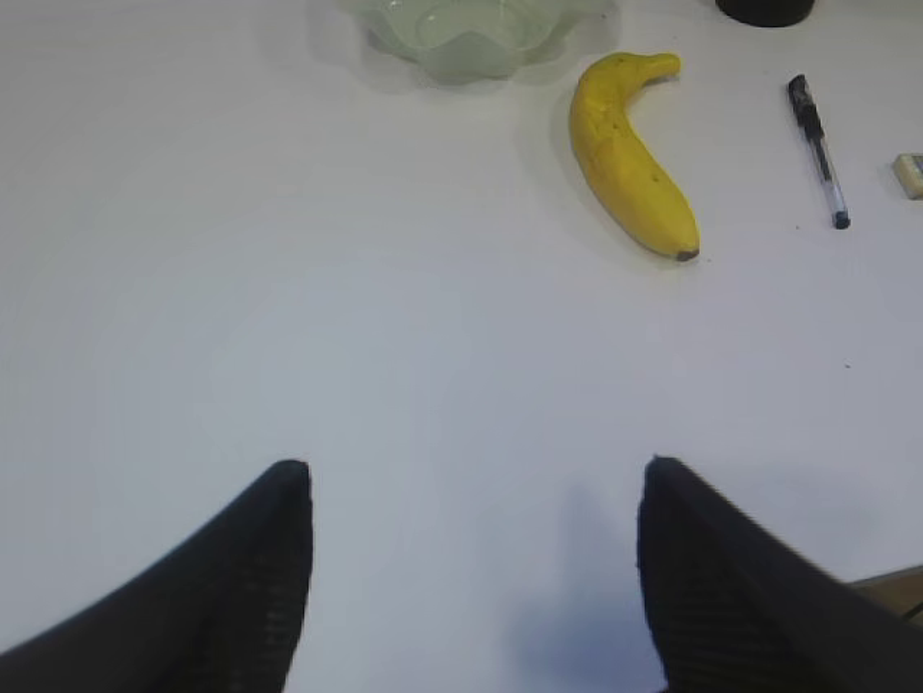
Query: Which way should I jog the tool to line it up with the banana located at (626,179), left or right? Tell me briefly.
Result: Right for the banana located at (626,179).
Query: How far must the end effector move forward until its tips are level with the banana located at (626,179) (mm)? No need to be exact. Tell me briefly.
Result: Still 335 mm.
